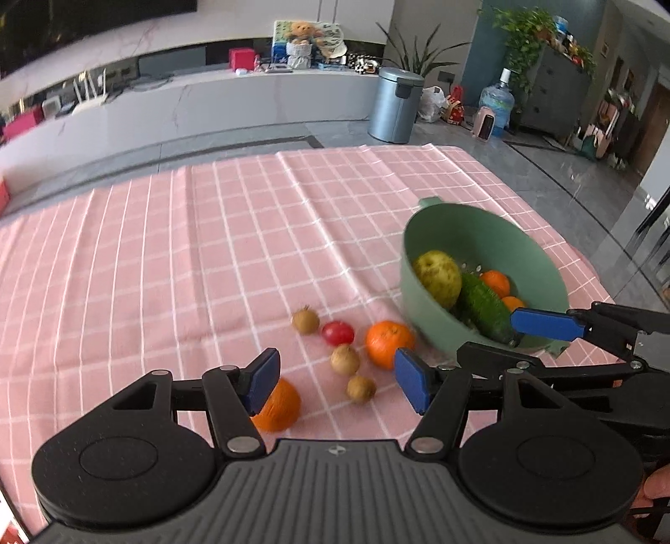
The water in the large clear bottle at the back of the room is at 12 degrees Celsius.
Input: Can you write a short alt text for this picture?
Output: A robot gripper reaches over a pink checked tablecloth with scattered fruit and a tilted green basket of produce.
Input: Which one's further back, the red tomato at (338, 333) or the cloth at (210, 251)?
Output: cloth
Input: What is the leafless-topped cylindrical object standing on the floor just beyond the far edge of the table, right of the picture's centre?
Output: It is a grey trash bin with a lid.
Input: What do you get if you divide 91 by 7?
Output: Dividing 91 by 7 gives 13.
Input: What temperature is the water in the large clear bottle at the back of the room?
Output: The water in that bottle is at 12 degrees Celsius.
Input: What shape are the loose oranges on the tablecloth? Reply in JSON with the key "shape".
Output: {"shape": "round"}
